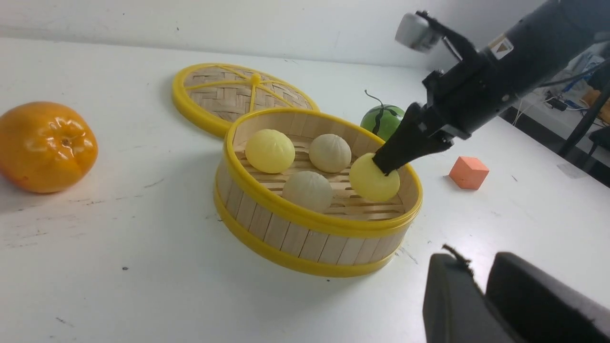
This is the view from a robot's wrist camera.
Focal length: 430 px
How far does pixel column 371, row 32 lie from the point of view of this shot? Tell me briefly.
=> Looking through the camera, pixel column 371, row 32 is about 958 mm away.
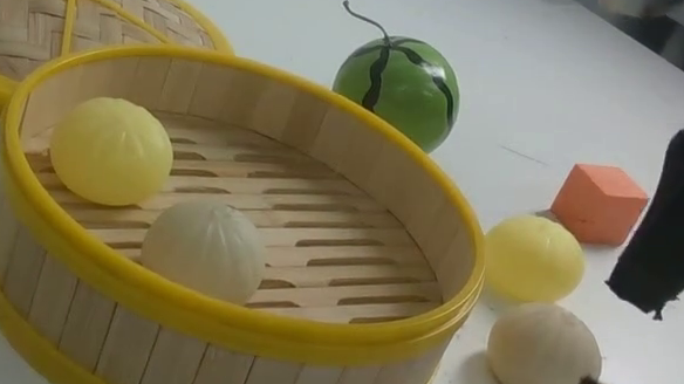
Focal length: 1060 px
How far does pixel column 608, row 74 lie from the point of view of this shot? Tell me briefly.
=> Looking through the camera, pixel column 608, row 74 is about 961 mm away.
